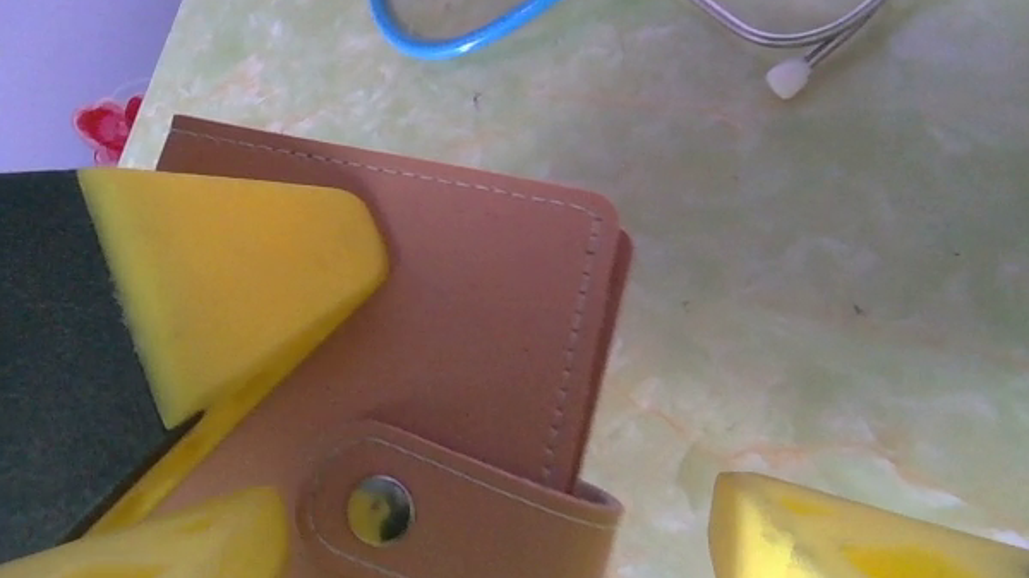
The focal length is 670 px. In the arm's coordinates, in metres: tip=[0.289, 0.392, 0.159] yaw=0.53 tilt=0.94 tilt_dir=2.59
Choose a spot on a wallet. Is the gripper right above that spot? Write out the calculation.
Wallet: pixel (443, 410)
Spot straight below the gripper: (497, 511)
Error right in the image ≈ -0.006 m
Error up in the image ≈ 0.014 m
Image right, in the arm's axes = (cos(yaw), sin(yaw)) = (cos(0.53), sin(0.53)) = (0.863, 0.506)
Image up, in the arm's axes = (-sin(yaw), cos(yaw)) = (-0.506, 0.863)
Move = error right × image right + error up × image up = -0.006 × (0.863, 0.506) + 0.014 × (-0.506, 0.863) = (-0.012, 0.009) m
Goal = tip + move = (0.289, 0.392) + (-0.012, 0.009) = (0.277, 0.401) m
Length of the move = √((-0.012)² + 0.009²) = 0.015 m
Lined up (within 0.02 m)? 0.015 < 0.02, so yes
